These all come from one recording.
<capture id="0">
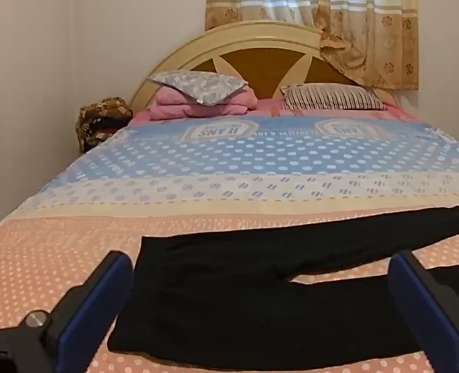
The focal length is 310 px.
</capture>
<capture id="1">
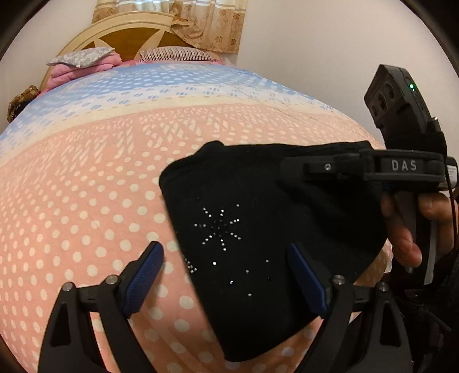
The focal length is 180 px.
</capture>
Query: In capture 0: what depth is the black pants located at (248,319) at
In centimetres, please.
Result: 37.6
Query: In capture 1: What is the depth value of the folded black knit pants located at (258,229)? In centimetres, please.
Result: 13.2
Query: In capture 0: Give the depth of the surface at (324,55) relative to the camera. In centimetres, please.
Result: 182.5
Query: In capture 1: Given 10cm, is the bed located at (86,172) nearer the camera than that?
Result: no
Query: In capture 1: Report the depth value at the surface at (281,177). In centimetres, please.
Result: 17.4
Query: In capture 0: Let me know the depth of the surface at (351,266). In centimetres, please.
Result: 44.7
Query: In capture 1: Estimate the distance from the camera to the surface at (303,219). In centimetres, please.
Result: 14.5
